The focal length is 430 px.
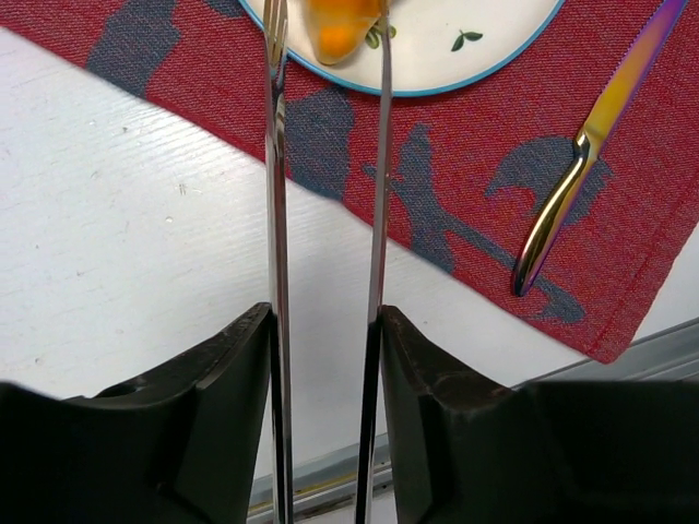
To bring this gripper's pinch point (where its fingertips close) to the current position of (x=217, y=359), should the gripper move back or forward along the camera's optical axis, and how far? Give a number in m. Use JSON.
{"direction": "back", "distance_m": 0.055}

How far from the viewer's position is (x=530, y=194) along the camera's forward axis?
268 millimetres

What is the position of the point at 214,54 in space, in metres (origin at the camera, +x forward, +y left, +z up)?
(0.233, 0.069, 0.116)

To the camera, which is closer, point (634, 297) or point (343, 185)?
point (343, 185)

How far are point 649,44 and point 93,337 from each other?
0.384 metres

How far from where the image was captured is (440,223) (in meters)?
0.266

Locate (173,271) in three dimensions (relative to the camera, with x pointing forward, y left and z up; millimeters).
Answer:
(261, 103, -3)

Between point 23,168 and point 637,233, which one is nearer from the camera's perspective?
point 23,168

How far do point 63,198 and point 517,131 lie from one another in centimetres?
27.1

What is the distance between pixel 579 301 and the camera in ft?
0.944

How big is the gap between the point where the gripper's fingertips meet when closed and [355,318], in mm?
132

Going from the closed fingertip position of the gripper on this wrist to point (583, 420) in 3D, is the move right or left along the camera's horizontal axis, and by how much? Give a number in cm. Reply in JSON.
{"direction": "right", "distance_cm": 2.4}

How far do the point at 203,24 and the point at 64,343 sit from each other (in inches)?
8.12

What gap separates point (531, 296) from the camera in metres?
0.285

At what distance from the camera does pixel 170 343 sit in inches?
10.67

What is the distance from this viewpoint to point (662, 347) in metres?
0.309

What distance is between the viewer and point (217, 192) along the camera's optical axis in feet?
0.831

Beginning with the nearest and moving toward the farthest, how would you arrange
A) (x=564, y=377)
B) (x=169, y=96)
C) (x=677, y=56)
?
(x=169, y=96) → (x=677, y=56) → (x=564, y=377)

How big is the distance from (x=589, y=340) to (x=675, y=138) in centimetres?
14.1

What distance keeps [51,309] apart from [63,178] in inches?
3.16

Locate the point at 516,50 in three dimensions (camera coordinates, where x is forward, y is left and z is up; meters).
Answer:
(0.234, -0.097, 0.119)

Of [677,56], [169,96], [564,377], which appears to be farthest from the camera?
[564,377]

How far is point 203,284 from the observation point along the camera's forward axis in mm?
265

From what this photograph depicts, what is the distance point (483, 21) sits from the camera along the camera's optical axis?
23.9cm

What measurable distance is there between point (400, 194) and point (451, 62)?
3.09 inches

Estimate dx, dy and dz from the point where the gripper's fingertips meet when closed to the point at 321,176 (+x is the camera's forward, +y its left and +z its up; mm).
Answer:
(103, 6, 70)
